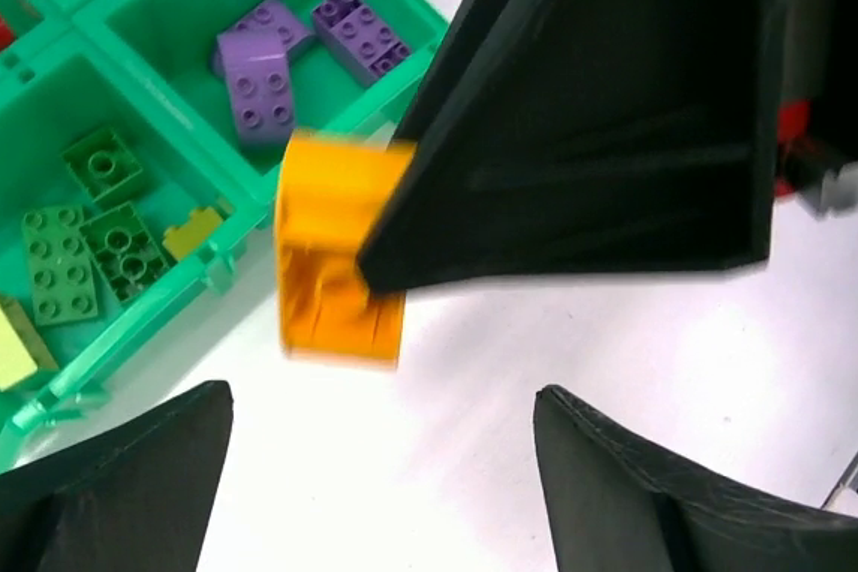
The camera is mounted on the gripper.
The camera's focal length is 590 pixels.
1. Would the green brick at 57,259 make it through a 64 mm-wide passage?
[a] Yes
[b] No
a
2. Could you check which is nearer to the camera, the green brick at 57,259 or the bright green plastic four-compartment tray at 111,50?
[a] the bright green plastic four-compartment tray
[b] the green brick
a
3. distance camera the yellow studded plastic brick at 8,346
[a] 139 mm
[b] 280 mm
b
